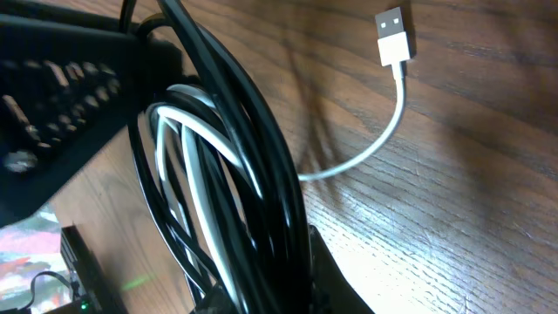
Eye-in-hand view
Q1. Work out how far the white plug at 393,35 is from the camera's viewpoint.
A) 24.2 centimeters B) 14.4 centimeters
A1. B

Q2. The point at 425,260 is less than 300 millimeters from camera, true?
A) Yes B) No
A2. A

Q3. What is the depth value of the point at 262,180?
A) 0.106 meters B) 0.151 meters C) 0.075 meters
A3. C

